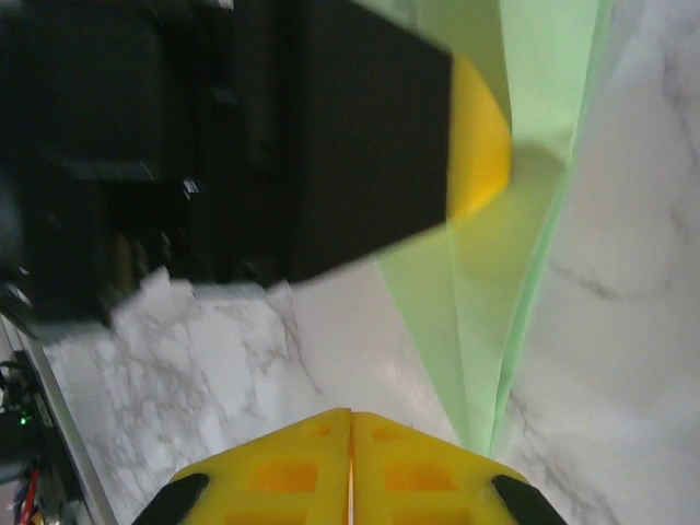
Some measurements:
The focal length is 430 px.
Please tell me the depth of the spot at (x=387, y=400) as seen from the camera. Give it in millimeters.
Approx. 148 millimeters
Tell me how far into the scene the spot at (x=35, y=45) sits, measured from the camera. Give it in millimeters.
Approx. 52 millimeters
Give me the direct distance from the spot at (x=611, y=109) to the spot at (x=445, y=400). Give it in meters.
Approx. 0.092 meters
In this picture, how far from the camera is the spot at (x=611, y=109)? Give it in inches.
Approx. 4.1 inches
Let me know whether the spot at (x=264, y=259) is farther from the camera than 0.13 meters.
No
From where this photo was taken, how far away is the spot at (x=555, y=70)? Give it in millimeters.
Approx. 114 millimeters
